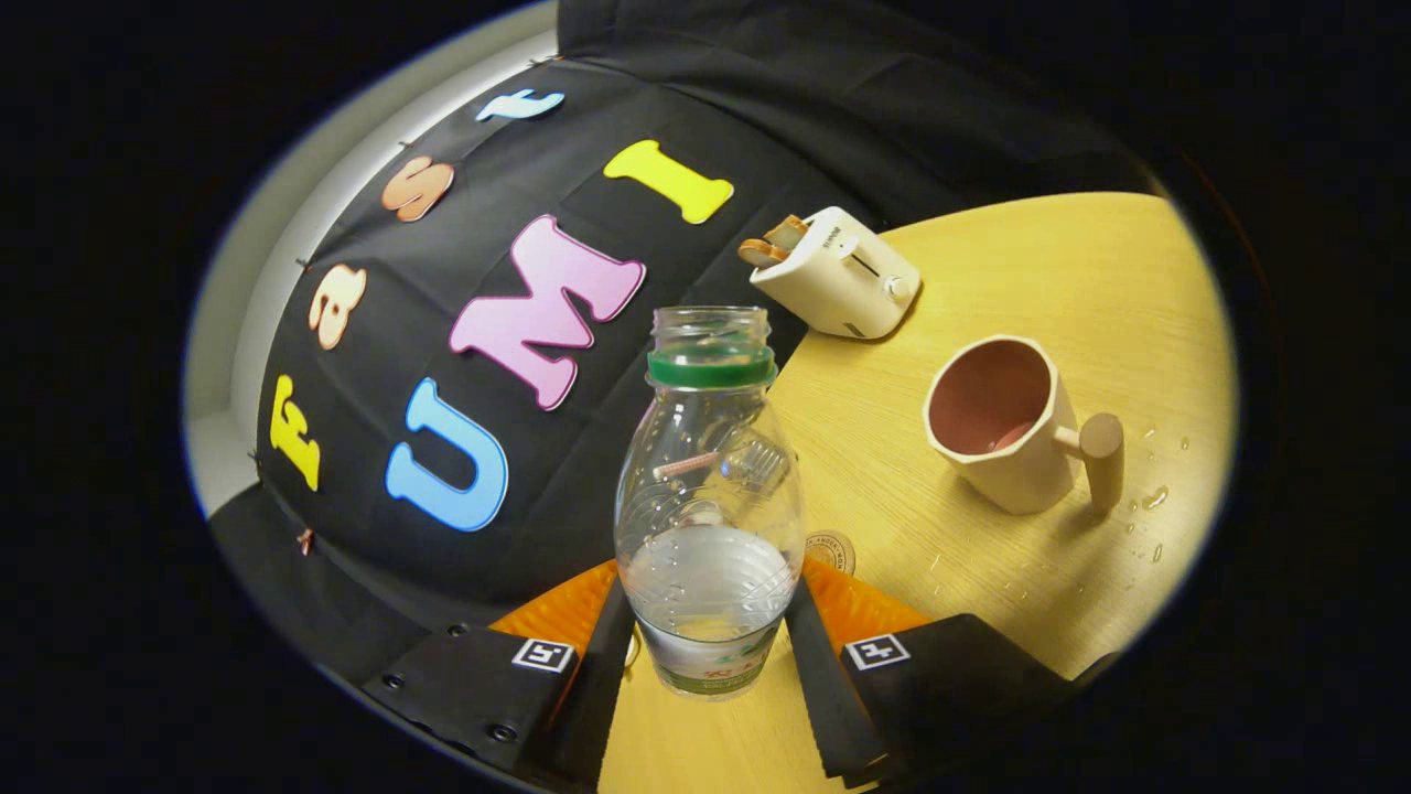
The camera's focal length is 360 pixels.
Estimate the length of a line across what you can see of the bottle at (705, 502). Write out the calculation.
Actual size: about 5.3 cm
Edges: (616, 502), (801, 502)
Size in pixels = 801 - 616 = 185 px
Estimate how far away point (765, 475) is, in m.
0.09
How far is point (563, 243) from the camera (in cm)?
61.0
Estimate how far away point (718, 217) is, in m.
0.69
